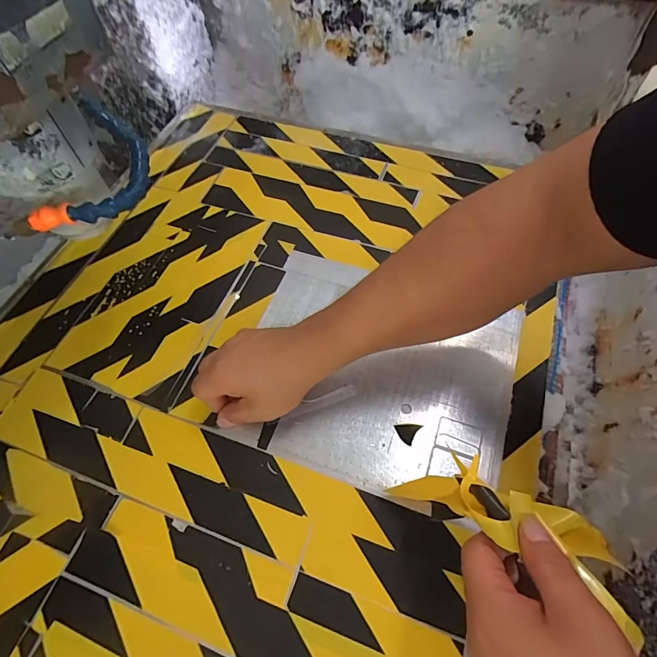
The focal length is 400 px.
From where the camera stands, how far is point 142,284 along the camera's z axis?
1.579 ft

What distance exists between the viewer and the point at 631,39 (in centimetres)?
56.3

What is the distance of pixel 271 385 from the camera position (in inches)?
13.26

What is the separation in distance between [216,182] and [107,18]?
33.4 centimetres

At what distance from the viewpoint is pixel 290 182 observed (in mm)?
564

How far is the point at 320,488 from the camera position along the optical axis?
35.8 centimetres

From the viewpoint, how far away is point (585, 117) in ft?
2.202

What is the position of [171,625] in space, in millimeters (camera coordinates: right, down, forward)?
(-122, 231, 310)

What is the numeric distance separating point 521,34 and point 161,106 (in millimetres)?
607

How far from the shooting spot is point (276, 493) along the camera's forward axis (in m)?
0.358

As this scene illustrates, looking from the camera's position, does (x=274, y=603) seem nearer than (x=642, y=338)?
Yes

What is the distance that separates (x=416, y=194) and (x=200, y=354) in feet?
1.149

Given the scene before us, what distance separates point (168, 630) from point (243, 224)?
42.9 cm

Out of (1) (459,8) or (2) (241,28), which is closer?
(1) (459,8)

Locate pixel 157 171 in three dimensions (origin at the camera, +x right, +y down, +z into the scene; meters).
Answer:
(-0.251, -0.230, 0.585)

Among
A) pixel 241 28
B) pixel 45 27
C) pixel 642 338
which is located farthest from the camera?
pixel 241 28

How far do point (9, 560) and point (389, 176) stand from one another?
58.6cm

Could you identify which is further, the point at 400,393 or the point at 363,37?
the point at 363,37

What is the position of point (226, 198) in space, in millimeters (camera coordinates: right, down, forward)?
(-139, -178, 548)

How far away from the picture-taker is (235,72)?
0.819 m

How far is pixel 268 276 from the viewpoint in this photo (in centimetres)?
48.1

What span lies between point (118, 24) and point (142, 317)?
50.6 cm

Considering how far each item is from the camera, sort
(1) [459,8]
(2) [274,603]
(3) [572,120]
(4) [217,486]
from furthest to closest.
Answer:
1. (3) [572,120]
2. (1) [459,8]
3. (4) [217,486]
4. (2) [274,603]
